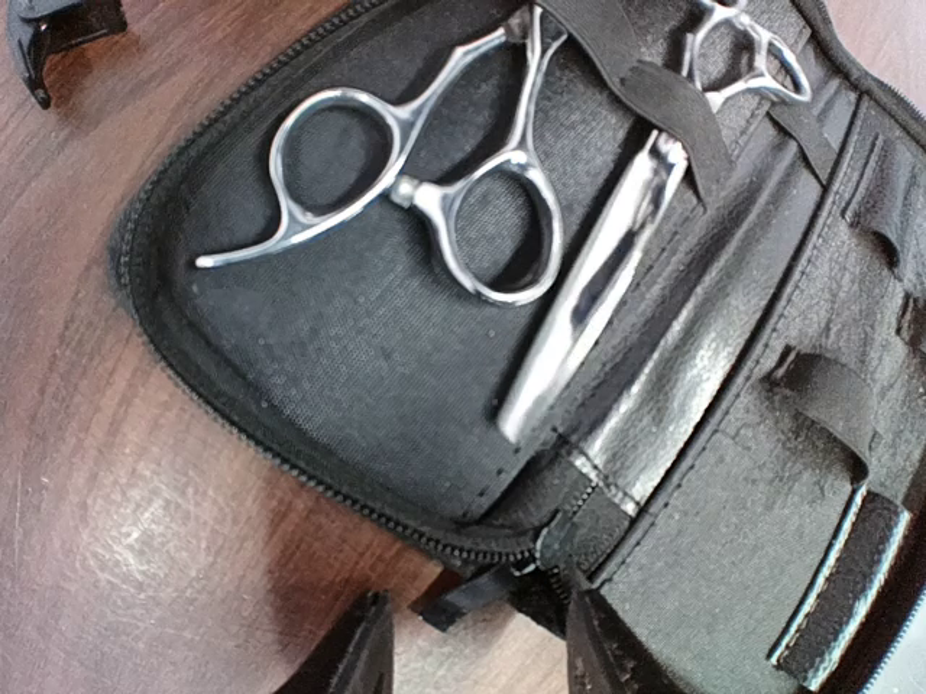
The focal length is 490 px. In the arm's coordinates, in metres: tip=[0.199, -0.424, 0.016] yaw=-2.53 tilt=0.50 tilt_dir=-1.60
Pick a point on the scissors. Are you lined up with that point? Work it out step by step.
Scissors: pixel (436, 201)
Going straight down, the gripper lands at: (476, 606)
Error right in the picture ≈ -0.011 m
Error up in the picture ≈ 0.081 m
Picture right, in the arm's axes = (cos(yaw), sin(yaw)) = (cos(-2.53), sin(-2.53)) = (-0.819, -0.574)
Picture up, in the arm's axes = (-sin(yaw), cos(yaw)) = (0.574, -0.819)
Move = error right × picture right + error up × picture up = -0.011 × (-0.819, -0.574) + 0.081 × (0.574, -0.819) = (0.056, -0.060) m
Goal = tip + move = (0.199, -0.424) + (0.056, -0.060) = (0.255, -0.484) m
Length of the move = √(0.056² + (-0.060)²) = 0.082 m
Lined up (within 0.02 m)? 0.082 ≥ 0.02, so no
